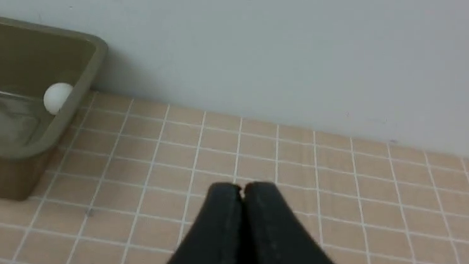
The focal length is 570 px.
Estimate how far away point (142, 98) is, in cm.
76.2
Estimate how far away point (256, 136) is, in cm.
72.5
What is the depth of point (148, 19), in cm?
70.0
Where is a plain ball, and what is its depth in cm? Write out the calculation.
Location: (55, 92)
Edges: (46, 110), (63, 83)
Size in pixels = √((63 - 46)² + (110 - 83)²) = 32 px
Actual size ≈ 3.8 cm
Depth = focal length × actual size / size in pixels = 570 × 3.8 / 32 = 67.7 cm
